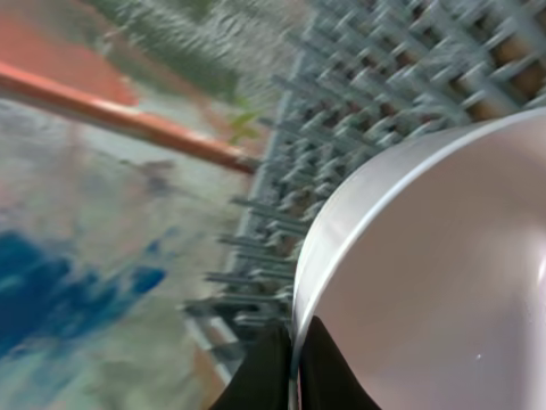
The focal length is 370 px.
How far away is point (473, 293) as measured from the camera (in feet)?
0.367

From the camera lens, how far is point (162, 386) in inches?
26.20

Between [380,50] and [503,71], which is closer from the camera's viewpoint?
[503,71]

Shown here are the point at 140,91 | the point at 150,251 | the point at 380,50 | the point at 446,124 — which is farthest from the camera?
the point at 150,251

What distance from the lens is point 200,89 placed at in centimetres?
53.9

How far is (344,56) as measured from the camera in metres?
0.431

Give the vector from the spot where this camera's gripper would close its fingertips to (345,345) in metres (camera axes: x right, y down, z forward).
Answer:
(0.019, 0.009, 0.017)

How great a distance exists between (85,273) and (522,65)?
0.570m

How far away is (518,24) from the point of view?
0.282 metres

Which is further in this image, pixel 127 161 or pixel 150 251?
pixel 150 251

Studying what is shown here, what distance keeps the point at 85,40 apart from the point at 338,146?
0.330 meters

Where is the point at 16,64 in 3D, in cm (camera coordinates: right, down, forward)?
(-29.2, -16.0, 43.0)

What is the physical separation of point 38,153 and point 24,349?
0.281 meters

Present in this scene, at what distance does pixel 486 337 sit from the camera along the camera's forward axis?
0.373 feet

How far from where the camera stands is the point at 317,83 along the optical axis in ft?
1.513

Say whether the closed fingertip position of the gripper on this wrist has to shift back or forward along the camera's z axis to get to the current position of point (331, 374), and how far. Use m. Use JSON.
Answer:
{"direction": "back", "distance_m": 0.033}

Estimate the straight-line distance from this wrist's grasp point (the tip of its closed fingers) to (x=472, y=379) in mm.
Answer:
68

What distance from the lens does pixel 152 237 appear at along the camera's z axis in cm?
57.3

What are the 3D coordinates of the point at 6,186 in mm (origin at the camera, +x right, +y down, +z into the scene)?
(-325, -23, 460)

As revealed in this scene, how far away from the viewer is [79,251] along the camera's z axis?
1.727 feet

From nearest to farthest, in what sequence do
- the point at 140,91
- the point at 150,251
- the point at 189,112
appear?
the point at 140,91 → the point at 189,112 → the point at 150,251

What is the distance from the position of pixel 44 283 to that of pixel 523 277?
0.569 meters

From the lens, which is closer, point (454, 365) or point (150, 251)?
point (454, 365)

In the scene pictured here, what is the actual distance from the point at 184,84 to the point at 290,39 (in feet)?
0.596

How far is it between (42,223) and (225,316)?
0.883 feet

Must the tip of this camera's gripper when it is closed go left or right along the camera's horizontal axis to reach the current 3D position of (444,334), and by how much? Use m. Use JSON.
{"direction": "right", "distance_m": 0.052}

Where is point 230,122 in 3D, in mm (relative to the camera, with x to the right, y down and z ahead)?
(-65, -128, 576)
